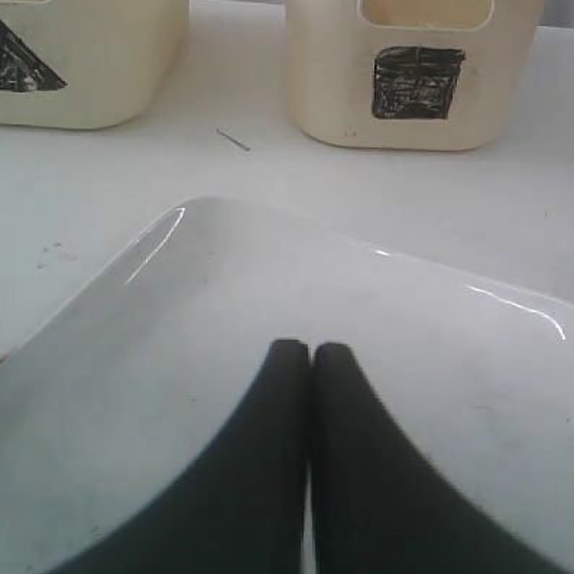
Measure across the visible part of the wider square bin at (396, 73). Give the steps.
Real size ≈ 15.6 cm
Edge pixels: (288, 15), (540, 15)
Size in pixels = 540 - 288 = 252 px
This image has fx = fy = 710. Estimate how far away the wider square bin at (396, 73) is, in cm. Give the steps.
Distance = focal length × real size / size in pixels = 710 × 15.6 / 252 = 44.0 cm
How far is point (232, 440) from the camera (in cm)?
8.4
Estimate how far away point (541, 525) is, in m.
0.28
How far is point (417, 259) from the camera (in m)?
0.41
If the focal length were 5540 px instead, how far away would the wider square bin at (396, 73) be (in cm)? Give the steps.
Distance = focal length × real size / size in pixels = 5540 × 15.6 / 252 = 343.0 cm
